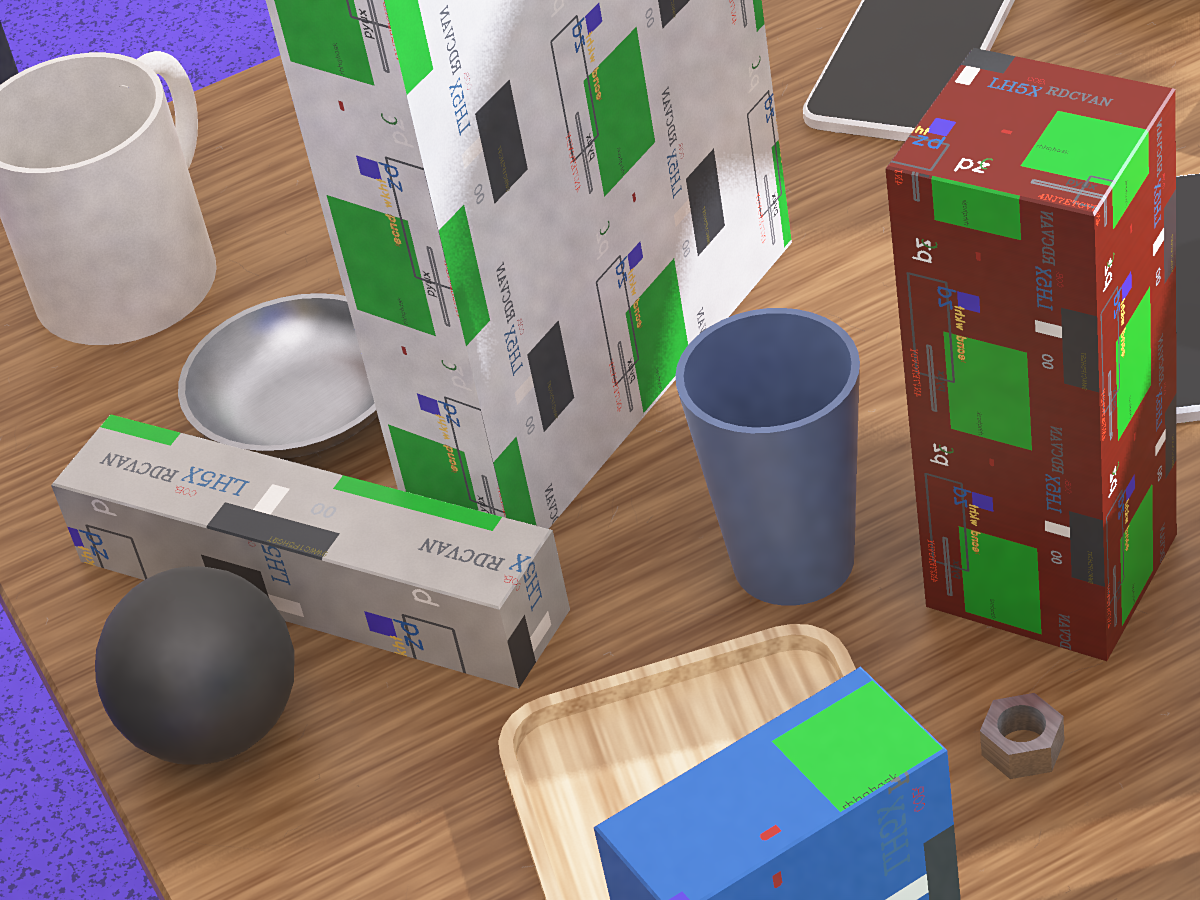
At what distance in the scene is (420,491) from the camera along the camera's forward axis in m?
1.10

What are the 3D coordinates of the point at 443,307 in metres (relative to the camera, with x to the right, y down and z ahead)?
(-0.056, -0.051, 1.006)

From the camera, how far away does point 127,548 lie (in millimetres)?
1106

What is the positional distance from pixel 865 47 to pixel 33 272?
1.279 ft

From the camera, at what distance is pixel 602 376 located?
3.626 feet

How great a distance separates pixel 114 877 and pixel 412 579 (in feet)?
3.69

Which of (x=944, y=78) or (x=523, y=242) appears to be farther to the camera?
(x=944, y=78)

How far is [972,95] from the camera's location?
0.92m

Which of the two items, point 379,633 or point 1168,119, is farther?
point 379,633

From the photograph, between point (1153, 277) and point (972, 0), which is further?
point (972, 0)

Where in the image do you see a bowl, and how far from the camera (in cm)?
[280, 378], 118.8 cm

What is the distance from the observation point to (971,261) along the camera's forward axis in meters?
0.91

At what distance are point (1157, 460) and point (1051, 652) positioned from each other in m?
0.08

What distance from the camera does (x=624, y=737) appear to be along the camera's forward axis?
3.344 feet

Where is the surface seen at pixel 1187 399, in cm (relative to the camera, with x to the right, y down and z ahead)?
(22.9, -2.0, 109.6)

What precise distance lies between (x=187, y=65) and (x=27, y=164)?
1.62 metres

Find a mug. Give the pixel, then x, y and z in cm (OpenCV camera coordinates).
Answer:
(109, 210), at (-20.6, -10.0, 118.0)

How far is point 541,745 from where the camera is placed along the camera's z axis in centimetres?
102.2

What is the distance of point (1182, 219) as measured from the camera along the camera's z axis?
1173 millimetres
